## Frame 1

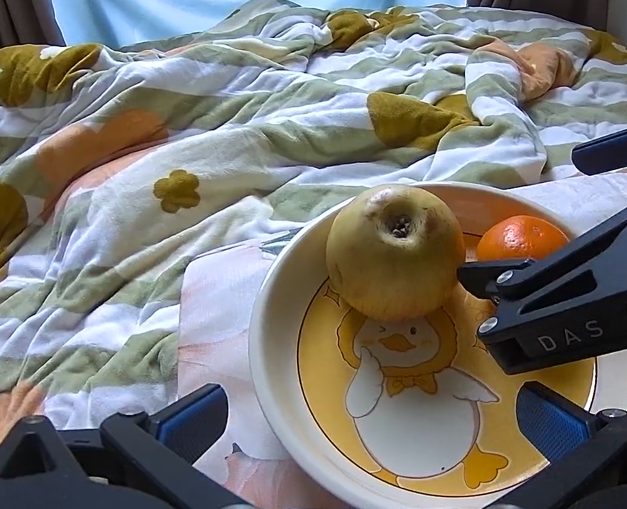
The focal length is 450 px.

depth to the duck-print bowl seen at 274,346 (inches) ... 8
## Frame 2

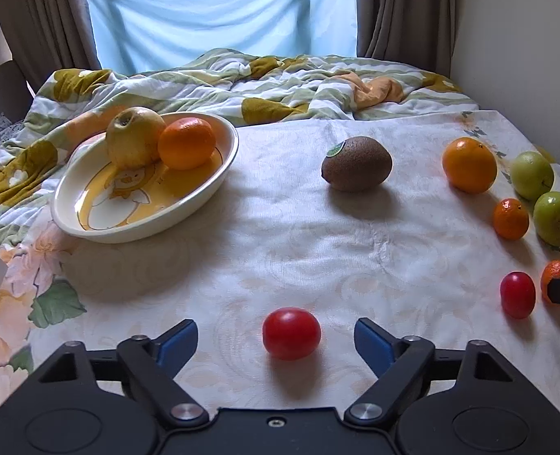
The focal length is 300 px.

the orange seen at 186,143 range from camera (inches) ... 10
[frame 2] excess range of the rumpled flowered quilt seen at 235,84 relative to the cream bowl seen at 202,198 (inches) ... 29
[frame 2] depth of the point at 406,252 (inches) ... 8
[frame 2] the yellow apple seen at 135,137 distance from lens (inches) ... 11
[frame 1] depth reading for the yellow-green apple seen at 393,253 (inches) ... 8
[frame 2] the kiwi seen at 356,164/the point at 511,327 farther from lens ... kiwi seen at 356,164
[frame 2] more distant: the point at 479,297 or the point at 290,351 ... point at 479,297
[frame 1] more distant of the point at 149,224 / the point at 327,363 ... point at 149,224
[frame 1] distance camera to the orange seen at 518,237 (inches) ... 8
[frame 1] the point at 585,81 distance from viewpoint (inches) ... 30
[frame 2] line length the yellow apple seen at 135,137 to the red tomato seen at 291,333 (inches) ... 9
